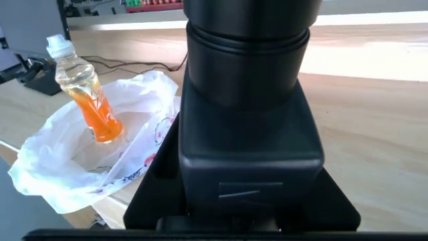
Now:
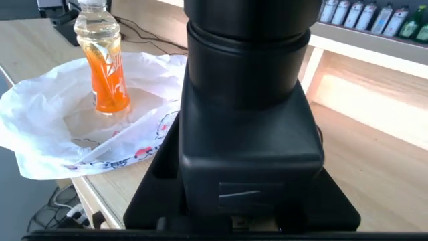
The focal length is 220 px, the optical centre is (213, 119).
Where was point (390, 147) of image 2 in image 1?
[346, 86]
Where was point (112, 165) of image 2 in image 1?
[128, 178]
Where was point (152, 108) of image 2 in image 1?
[143, 123]
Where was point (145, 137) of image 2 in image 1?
[147, 148]
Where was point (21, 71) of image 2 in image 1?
[14, 135]
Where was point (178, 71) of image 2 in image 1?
[155, 85]
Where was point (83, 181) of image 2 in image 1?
[110, 200]
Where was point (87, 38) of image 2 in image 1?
[70, 84]
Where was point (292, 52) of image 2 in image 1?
on the gripper
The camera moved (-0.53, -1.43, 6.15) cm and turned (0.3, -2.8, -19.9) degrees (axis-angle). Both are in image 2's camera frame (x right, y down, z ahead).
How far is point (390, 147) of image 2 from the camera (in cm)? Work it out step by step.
Same point in image 1: (346, 86)
Lens distortion: small
Without the rotation = (346, 86) rotated by (-0.3, 2.8, 19.9) degrees = (364, 137)
Shift in x = 364 - 390 = -26 px
Pixels from centre = 364 - 213 = 151 px
Depth = (focal length * move right - pixels from centre * move ahead) / shift = (220 * (-0.53) - 151 * 6.15) / (-26) = (-116.6 - 928.65) / (-26) = -1045.25 / (-26) = 40.2 cm
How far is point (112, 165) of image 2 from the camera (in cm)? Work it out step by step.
Same point in image 1: (128, 178)
Lens distortion: small
Without the rotation = (128, 178) rotated by (-0.3, 2.8, 19.9) degrees = (125, 148)
Shift in y = 148 - 165 = -17 px
Pixels from centre = 148 - 119 = 29 px
Depth = (focal length * move down - pixels from centre * move ahead) / shift = (220 * (-1.43) - 29 * 6.15) / (-17) = (-314.6 - 178.35) / (-17) = -492.95 / (-17) = 29.0 cm
